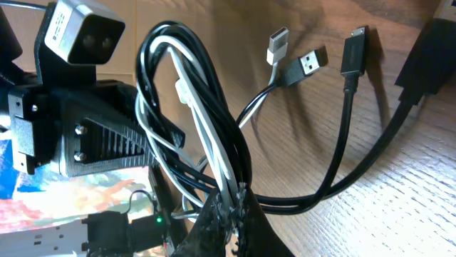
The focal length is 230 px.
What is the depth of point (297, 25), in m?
0.163
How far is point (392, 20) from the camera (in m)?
0.111
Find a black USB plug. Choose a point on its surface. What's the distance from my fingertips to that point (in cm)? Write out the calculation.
Where the fingertips would meet: at (225, 212), depth: about 9.5 cm
Black USB plug: at (353, 59), depth: about 12.1 cm
Ahead = object depth - fingertip depth = 12.1 - 9.5 = 2.6 cm
Right of the fingertips: about 6.8 cm
Down from the fingertips: about -7.1 cm
Distance = sqrt(ahead^2 + right^2 + down^2) = sqrt(2.6^2 + 6.8^2 + (-7.1)^2) = 10.2 cm
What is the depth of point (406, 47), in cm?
10.7
